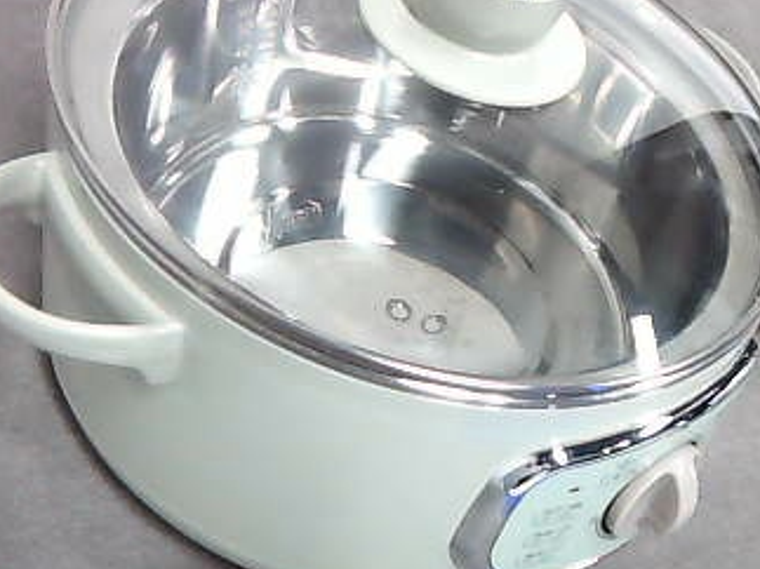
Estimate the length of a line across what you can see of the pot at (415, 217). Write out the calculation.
Real span: about 21.5 cm
Edge pixels: (53, 84), (729, 399)
Span in pixels = sqrt((729 - 53)^2 + (399 - 84)^2) = 746 px
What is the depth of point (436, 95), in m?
0.31
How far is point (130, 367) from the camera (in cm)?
30.3
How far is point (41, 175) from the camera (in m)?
0.30
